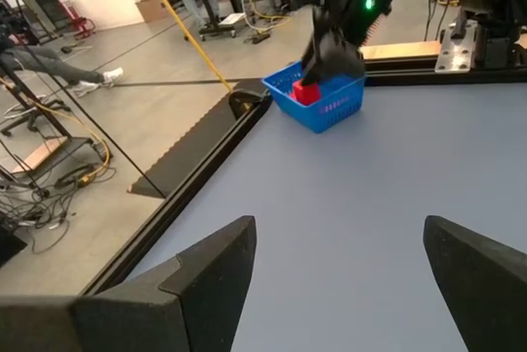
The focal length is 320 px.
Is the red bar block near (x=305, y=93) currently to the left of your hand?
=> Yes
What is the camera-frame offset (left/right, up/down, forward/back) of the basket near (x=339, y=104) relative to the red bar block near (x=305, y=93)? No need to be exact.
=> Right by 2 inches, then down by 1 inch, then forward by 0 inches
